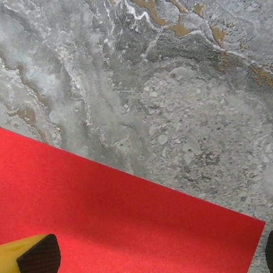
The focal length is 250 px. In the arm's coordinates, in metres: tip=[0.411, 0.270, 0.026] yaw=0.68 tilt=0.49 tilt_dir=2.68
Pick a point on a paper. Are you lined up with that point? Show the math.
Paper: pixel (102, 240)
Where the gripper would land: (167, 235)
Offset right in the picture ≈ -0.030 m
Offset up in the picture ≈ -0.004 m
Picture right, in the arm's axes = (cos(yaw), sin(yaw)) = (cos(0.68), sin(0.68)) = (0.778, 0.629)
Picture up, in the arm's axes = (-sin(yaw), cos(yaw)) = (-0.629, 0.778)
Move = offset right · picture right + offset up · picture up = -0.030 · (0.778, 0.629) + (-0.004) · (-0.629, 0.778) = (-0.021, -0.022) m
New position = tip + move = (0.411, 0.270) + (-0.021, -0.022) = (0.390, 0.248) m
Length of the move = √((-0.021)² + (-0.022)²) = 0.030 m
Lined up (within 0.02 m)? 0.030 ≥ 0.02, so no
